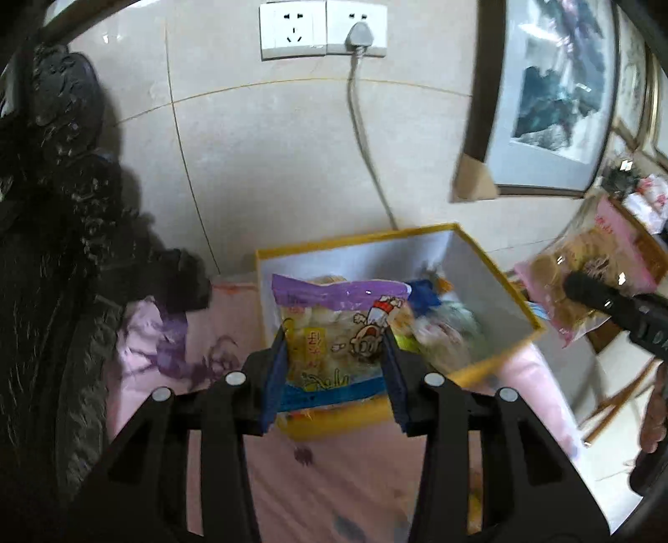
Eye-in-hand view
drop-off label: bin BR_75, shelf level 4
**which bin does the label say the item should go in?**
it should go in bin BR_75.

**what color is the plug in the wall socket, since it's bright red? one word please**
gray

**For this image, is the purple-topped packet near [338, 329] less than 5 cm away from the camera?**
Nope.

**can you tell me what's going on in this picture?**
a black two-fingered gripper is reaching over an open box of snack packets on a pink patterned cloth, with a tiled wall, sockets and framed pictures behind it.

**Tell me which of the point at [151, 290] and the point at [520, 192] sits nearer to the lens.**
point at [151, 290]

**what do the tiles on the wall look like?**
they're pale and glossy with thin darker lines between them.

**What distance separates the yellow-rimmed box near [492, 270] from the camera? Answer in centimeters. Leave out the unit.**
32.5

